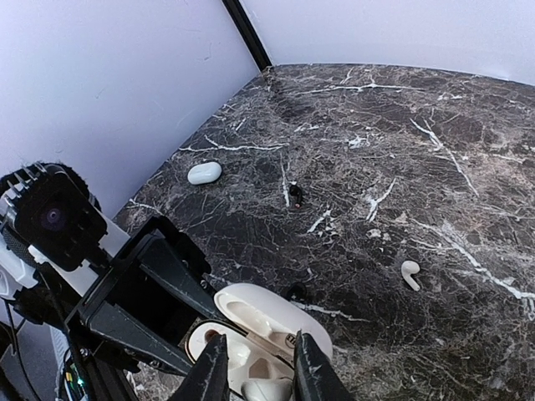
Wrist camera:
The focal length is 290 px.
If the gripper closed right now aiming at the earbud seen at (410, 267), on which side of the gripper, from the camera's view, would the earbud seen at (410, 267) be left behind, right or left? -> right
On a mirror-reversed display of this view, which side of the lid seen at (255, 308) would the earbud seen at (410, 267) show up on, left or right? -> left
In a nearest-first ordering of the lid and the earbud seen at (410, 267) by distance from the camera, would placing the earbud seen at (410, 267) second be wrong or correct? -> correct
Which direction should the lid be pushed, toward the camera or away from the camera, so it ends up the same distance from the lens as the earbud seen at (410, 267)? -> away from the camera
